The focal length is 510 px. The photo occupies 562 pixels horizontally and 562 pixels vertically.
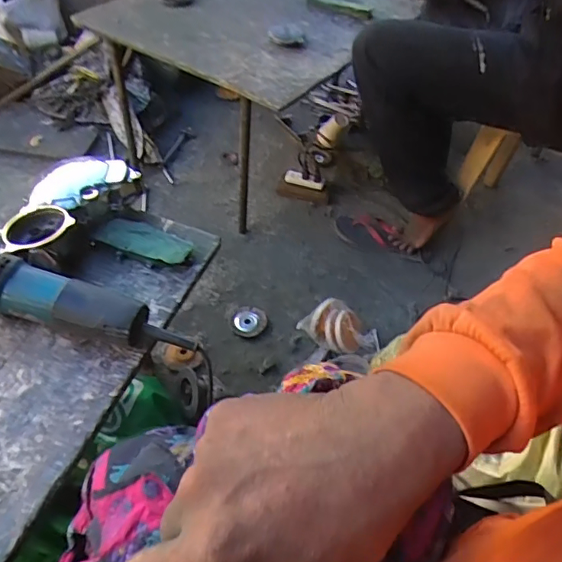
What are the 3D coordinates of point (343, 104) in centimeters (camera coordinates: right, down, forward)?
(27.4, -77.8, 225.2)

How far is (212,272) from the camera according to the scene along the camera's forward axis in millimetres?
1333

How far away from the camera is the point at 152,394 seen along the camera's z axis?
0.974 meters

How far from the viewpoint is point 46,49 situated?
2.036 metres

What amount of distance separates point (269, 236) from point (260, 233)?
0.103ft

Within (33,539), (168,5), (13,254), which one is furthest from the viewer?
(168,5)

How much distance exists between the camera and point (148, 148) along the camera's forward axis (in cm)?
166.4

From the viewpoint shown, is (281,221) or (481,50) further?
(281,221)

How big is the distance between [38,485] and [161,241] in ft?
1.205

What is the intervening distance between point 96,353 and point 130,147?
116.1 centimetres

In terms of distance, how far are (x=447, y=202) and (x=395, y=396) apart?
3.892 ft

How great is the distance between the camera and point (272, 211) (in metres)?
1.522

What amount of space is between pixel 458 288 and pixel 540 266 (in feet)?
3.494

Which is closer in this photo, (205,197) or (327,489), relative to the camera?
(327,489)

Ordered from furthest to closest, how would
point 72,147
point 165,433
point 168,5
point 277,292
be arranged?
point 72,147 > point 168,5 > point 277,292 > point 165,433

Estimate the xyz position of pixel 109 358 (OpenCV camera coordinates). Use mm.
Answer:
(-216, 98, 646)

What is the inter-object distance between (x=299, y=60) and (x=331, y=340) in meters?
0.690

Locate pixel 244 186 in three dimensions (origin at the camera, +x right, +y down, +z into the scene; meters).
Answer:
(-0.093, -0.241, 1.310)

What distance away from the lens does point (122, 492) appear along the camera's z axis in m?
0.413

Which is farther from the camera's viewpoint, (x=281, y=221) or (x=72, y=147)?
(x=72, y=147)

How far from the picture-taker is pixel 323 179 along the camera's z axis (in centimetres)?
163.5

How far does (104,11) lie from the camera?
1337 mm

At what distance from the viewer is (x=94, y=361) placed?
64.2cm
